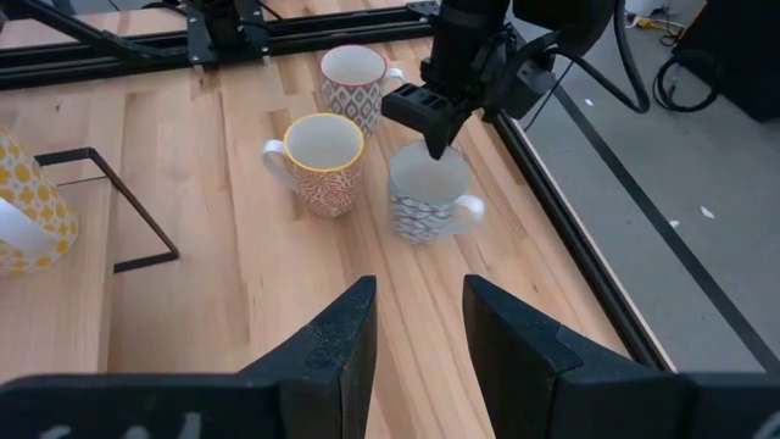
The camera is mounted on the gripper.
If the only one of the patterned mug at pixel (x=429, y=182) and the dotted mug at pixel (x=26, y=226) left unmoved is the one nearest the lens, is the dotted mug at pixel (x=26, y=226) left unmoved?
yes
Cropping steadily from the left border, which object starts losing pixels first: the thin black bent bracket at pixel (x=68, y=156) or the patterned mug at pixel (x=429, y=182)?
the thin black bent bracket
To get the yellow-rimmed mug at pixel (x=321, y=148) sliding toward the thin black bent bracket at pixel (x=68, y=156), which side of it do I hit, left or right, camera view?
right
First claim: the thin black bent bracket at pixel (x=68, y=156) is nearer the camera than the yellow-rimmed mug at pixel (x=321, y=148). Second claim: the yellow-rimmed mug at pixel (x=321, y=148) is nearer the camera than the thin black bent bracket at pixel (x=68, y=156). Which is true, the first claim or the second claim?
the first claim
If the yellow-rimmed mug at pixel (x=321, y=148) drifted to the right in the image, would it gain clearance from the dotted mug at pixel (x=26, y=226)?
yes
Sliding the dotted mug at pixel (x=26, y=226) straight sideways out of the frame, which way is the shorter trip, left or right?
left
